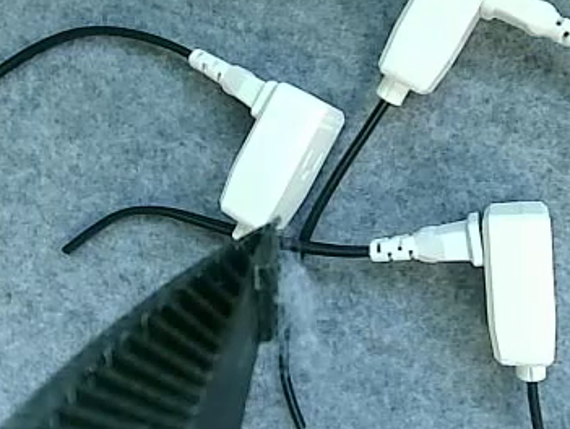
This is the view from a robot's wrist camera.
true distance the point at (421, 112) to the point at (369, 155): 1.0in
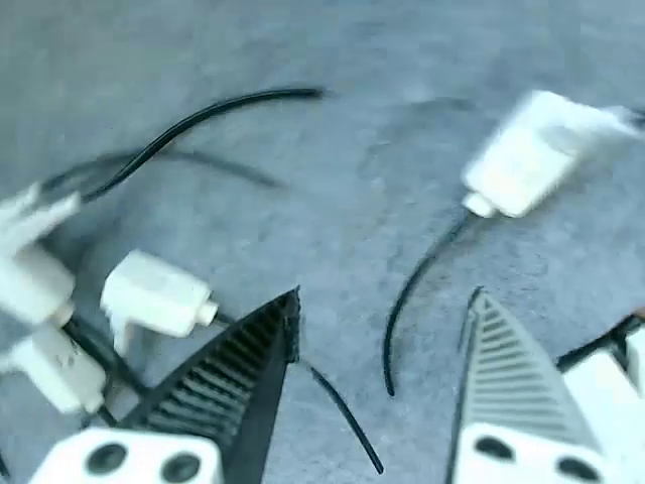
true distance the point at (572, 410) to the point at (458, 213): 5.8in
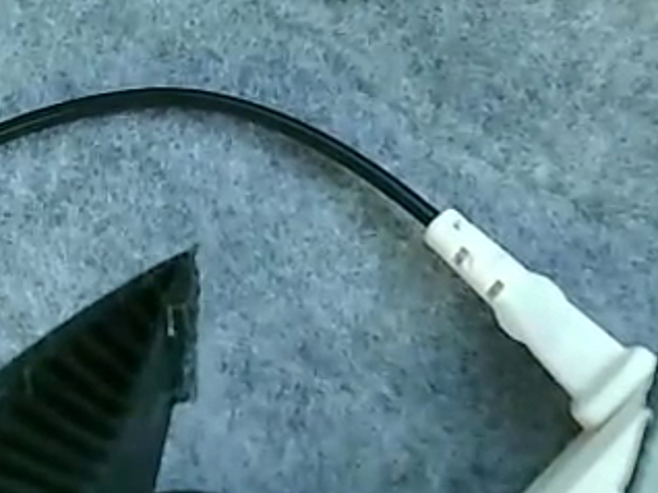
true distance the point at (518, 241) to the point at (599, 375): 1.2in
